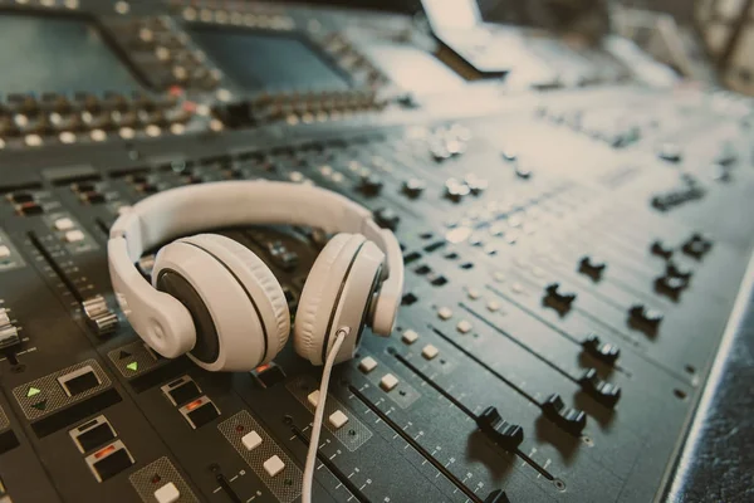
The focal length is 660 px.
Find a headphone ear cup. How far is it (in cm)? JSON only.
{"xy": [225, 301], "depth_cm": 31.8}
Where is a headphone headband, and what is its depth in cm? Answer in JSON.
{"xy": [236, 213], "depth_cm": 45.1}
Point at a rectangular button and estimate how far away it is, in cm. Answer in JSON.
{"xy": [109, 460], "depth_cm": 29.9}
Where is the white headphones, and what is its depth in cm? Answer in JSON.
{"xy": [236, 279], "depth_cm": 32.4}
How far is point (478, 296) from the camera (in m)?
0.490
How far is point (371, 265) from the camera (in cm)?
35.4
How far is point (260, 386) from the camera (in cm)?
35.7
